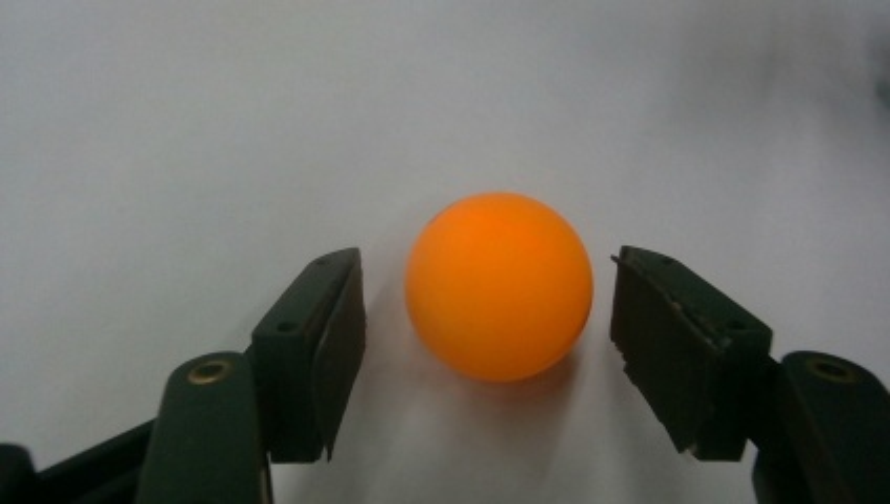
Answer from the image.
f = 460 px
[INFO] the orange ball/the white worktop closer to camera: orange ball
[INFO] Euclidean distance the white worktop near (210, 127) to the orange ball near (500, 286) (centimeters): 11.6
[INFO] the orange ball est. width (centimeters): 3.8
